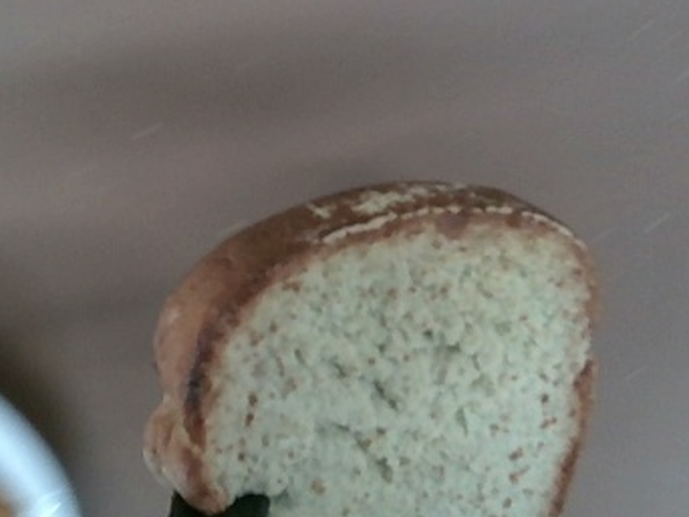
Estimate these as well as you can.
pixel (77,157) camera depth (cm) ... 26.8
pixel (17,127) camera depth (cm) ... 25.6
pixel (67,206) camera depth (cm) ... 27.3
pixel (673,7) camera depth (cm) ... 33.9
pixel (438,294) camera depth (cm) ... 15.6
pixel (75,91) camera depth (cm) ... 26.0
